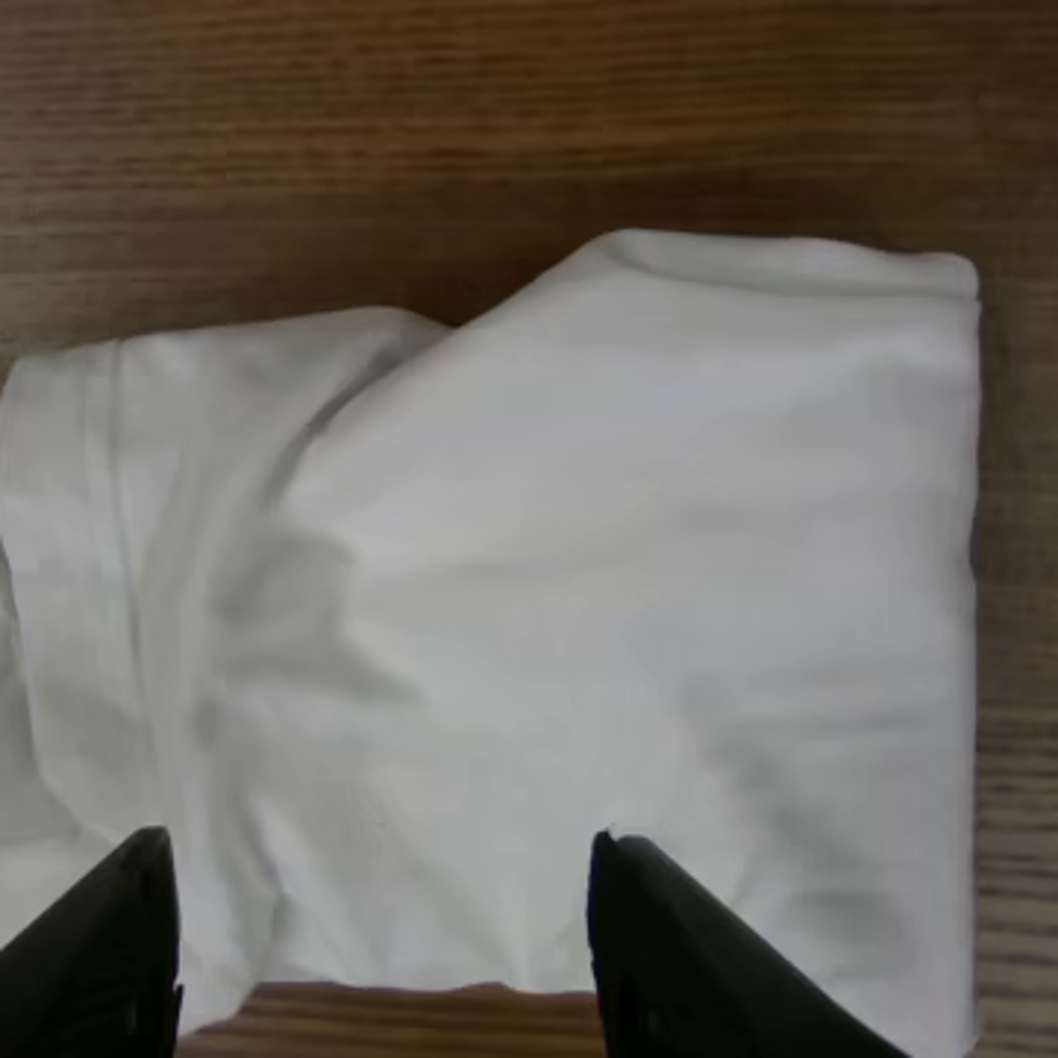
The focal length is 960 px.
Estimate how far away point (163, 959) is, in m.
0.087
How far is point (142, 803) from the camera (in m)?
0.194
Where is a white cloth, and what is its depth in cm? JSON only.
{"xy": [489, 589], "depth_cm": 19.0}
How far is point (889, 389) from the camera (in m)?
0.172
